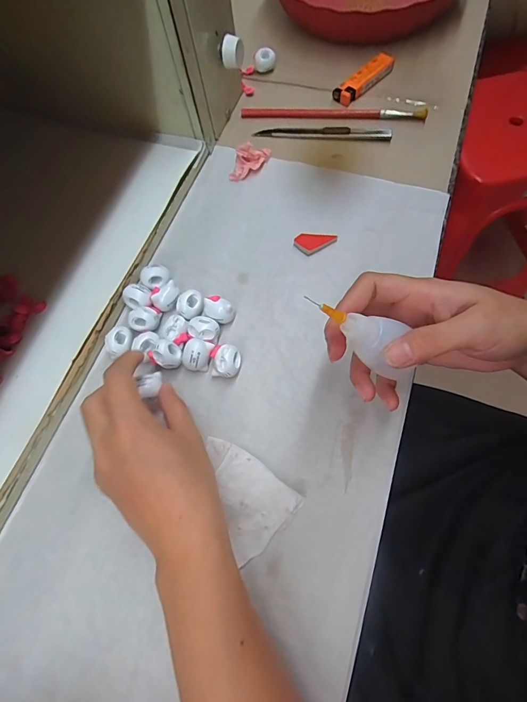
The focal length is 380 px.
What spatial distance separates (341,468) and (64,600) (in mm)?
206

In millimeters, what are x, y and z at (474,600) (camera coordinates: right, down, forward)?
(149, 176, 266)

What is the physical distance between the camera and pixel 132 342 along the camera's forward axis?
31.0 centimetres

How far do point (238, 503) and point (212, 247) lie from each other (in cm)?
22.7

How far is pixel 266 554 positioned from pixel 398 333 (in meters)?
0.168

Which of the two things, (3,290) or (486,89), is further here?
(486,89)

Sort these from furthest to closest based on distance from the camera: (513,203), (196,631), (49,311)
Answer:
(513,203)
(49,311)
(196,631)

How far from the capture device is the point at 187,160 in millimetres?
376

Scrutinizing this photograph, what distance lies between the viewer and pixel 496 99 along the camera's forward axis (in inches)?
28.60

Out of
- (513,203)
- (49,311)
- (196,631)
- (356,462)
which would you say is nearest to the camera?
(196,631)

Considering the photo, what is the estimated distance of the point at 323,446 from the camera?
27.5 cm

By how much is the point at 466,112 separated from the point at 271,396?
0.372 meters

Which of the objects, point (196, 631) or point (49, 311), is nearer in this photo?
point (196, 631)

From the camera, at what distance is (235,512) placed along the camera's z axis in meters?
0.257

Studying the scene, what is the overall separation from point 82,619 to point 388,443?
0.235 meters

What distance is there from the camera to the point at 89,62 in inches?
13.15

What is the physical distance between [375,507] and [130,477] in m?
0.160

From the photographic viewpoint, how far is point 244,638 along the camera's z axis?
0.606ft

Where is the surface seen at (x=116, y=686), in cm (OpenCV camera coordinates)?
(-9.0, 20.6, 23.1)

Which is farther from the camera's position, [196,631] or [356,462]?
[356,462]

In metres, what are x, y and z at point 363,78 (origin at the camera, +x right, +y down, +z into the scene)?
(0.109, -0.297, 0.410)

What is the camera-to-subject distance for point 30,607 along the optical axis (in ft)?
0.820

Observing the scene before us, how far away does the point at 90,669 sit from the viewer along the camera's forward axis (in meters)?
0.235
